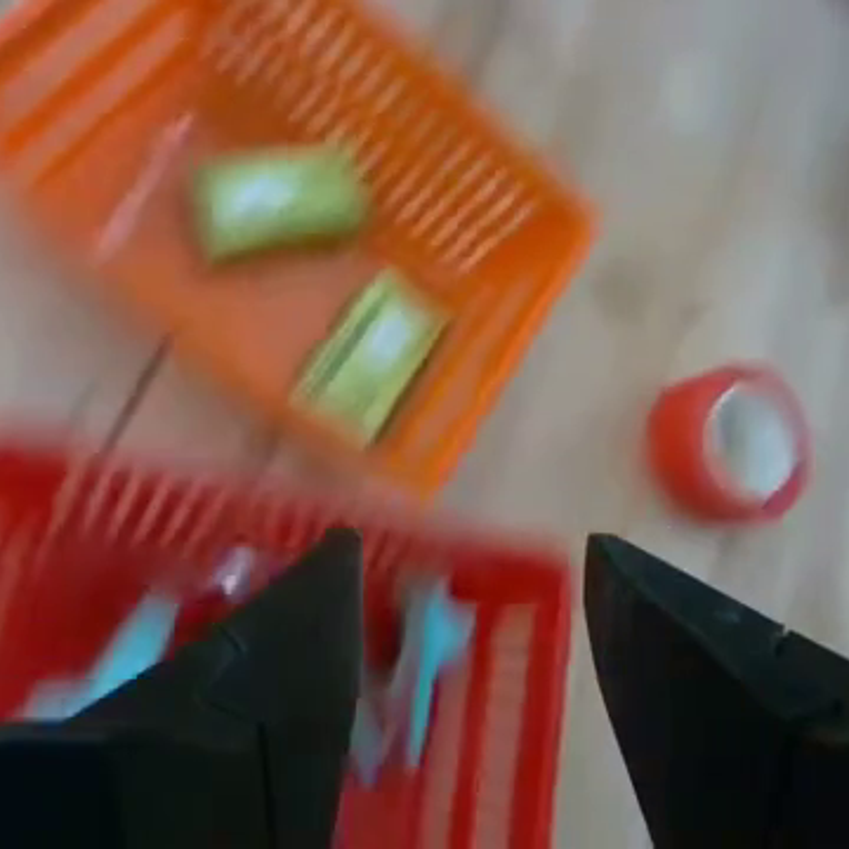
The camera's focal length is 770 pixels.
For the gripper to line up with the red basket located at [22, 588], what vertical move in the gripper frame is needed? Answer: Moving 52mm down aligns it.
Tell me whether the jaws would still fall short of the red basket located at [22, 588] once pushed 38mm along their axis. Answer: Yes.
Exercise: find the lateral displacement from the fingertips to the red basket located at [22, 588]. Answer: Approximately 113mm to the left.
